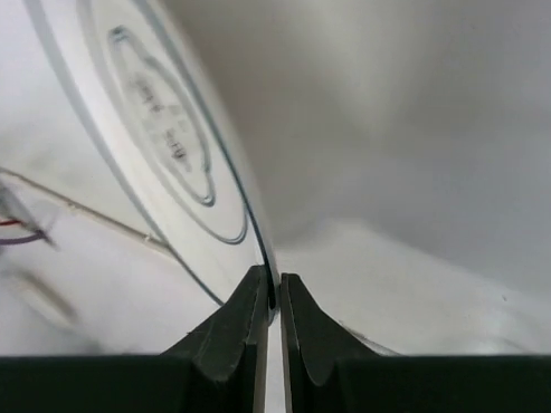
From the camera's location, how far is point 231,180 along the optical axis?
195 mm

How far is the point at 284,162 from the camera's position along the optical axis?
0.588 ft

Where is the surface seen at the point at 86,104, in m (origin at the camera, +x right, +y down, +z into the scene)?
(-0.097, -0.053, 0.227)

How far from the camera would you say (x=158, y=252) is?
33.8 cm

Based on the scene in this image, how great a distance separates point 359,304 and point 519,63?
14.6cm

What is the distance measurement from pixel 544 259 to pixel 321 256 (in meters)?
0.098

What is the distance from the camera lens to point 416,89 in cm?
12.4

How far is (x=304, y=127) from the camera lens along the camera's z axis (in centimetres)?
16.0

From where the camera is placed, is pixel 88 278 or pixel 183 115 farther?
pixel 88 278

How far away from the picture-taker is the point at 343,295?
0.225m

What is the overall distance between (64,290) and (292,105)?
70.9 centimetres

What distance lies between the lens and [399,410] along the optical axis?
3.2 centimetres

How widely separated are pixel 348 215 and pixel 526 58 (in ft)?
0.298

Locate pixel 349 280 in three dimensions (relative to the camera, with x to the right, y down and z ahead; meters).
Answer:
(0.036, 0.036, 0.213)

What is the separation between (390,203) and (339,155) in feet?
0.085

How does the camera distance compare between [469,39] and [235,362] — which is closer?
[235,362]

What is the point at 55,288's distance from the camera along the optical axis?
78.6 cm

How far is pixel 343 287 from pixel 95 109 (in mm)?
154

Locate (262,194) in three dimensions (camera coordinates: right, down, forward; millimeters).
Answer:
(-6, -5, 205)

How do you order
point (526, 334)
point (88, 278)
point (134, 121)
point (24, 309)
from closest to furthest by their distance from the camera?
1. point (526, 334)
2. point (134, 121)
3. point (88, 278)
4. point (24, 309)

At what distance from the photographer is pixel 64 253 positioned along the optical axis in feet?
1.772

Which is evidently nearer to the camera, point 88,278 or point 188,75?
point 188,75

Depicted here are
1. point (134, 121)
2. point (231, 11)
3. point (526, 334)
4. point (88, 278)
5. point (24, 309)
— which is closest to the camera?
point (231, 11)
